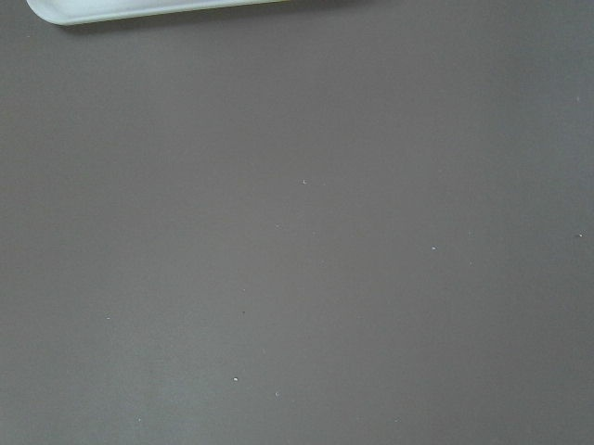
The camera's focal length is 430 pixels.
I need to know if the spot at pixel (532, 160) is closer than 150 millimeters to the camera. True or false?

false

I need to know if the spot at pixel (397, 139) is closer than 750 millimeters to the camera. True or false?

true

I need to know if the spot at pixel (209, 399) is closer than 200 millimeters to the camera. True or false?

false

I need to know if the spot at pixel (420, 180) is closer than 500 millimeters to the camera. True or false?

true

